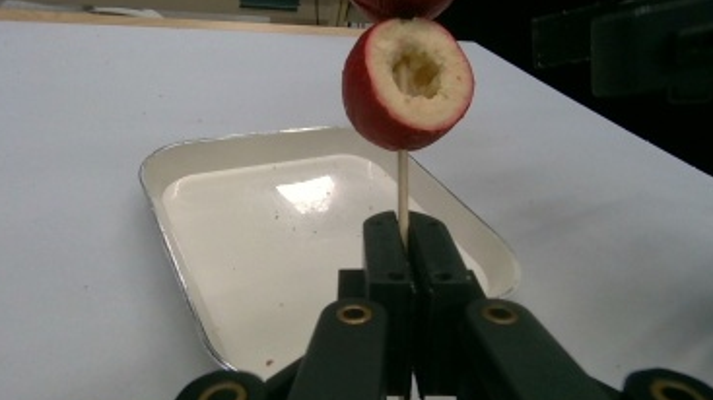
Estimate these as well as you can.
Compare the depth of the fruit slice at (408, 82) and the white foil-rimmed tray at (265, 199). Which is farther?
white foil-rimmed tray
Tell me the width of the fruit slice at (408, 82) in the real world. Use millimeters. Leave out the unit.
26
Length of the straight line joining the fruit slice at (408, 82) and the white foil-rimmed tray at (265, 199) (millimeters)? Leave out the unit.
153
